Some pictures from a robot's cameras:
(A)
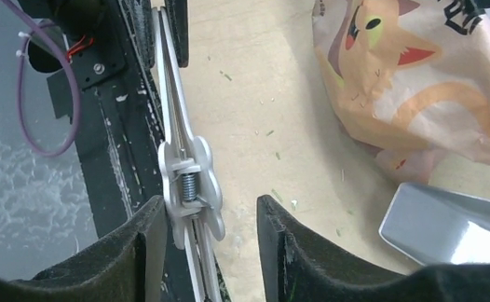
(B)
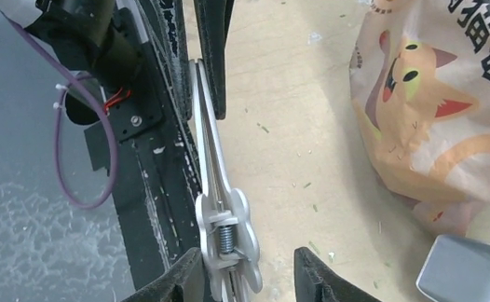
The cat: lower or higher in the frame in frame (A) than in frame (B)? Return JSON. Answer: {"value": "higher"}
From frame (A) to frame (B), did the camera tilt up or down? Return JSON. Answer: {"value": "up"}
